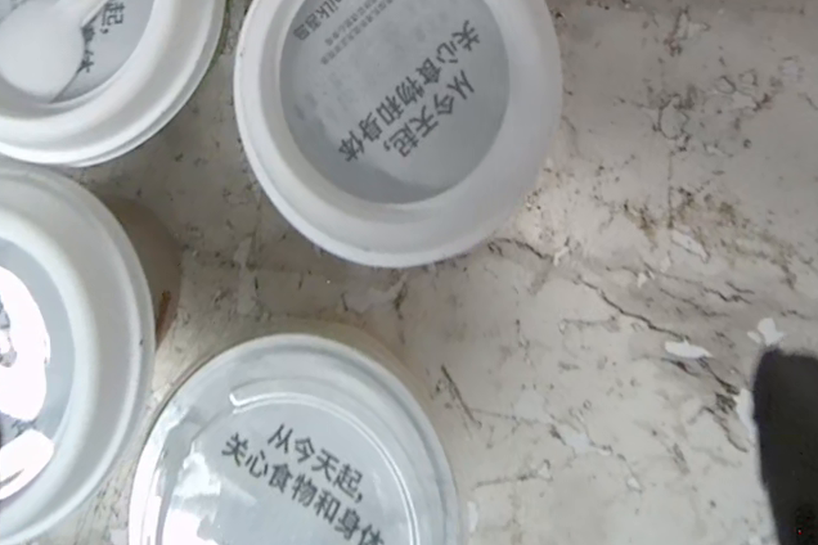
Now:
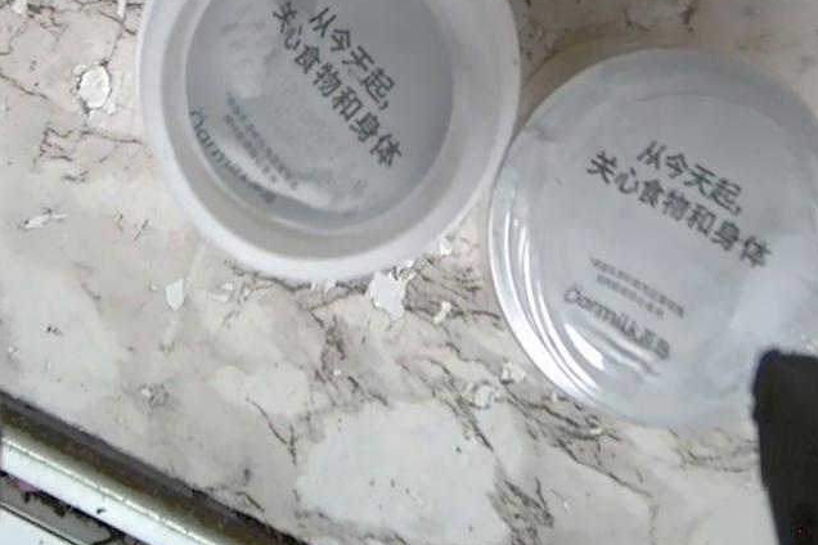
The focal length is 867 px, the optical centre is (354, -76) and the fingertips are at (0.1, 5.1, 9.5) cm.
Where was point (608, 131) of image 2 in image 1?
[242, 414]
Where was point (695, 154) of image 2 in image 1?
[320, 439]
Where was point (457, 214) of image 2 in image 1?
[84, 492]
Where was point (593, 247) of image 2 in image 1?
[228, 531]
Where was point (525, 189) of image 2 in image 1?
[167, 469]
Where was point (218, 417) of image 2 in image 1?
out of view
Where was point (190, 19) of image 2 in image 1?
out of view
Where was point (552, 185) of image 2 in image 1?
[192, 466]
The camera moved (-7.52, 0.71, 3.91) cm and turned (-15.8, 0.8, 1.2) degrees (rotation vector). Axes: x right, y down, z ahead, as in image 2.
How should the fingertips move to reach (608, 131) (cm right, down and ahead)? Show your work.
In image 1: (242, 414)
Lens distortion: small
With the camera's turn undone = (242, 414) rotated by (15.8, -0.8, -1.2) degrees = (249, 138)
Disparity in x = 249 - 608 = -359 px
Pixels from centre = 249 - 354 = -105 px
Depth = (focal length × move right - pixels from centre × move ahead) / disparity = (867 × (-7.52) - (-105) × 3.91) / (-359) = (-6519.84 - (-410.55)) / (-359) = -6109.29 / (-359) = 17.0 cm
Right of the camera ≈ 5.0 cm
Down from the camera ≈ 3.8 cm
From the fingertips = (right, down, depth) - fingertips = (5.0, 3.8, 17.0) - (0.1, 5.1, 9.5) = (4.9, -1.3, 7.5) cm
Would closing now pinch that exact spot? no
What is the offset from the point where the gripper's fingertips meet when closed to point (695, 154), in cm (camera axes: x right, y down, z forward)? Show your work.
In image 1: (320, 439)
Lens distortion: small
With the camera's turn undone = (320, 439) rotated by (15.8, -0.8, -1.2) degrees = (319, 156)
Disparity in x = 319 - 695 = -376 px
Pixels from centre = 319 - 354 = -35 px
Depth = (focal length × move right - pixels from centre × move ahead) / disparity = (867 × (-7.52) - (-35) × 3.91) / (-376) = (-6519.84 - (-136.85)) / (-376) = -6382.99 / (-376) = 17.0 cm
Right of the camera ≈ 6.7 cm
Down from the camera ≈ 4.2 cm
From the fingertips = (right, down, depth) - fingertips = (6.7, 4.2, 17.0) - (0.1, 5.1, 9.5) = (6.6, -0.9, 7.5) cm
Would closing now pinch that exact spot? no
